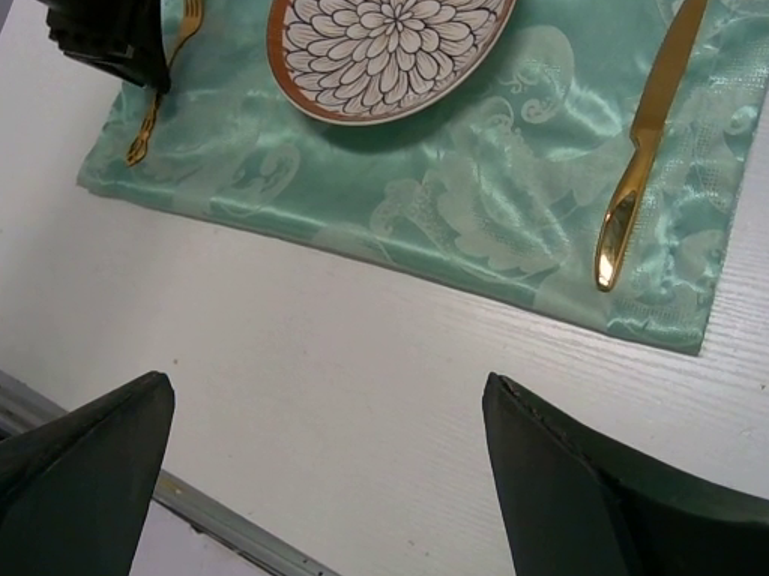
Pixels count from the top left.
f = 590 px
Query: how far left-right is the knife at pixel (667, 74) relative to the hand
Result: Maybe 204 mm right.
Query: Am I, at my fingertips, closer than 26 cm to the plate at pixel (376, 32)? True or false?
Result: false
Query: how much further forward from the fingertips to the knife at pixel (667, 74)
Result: 273 mm from the fingertips.
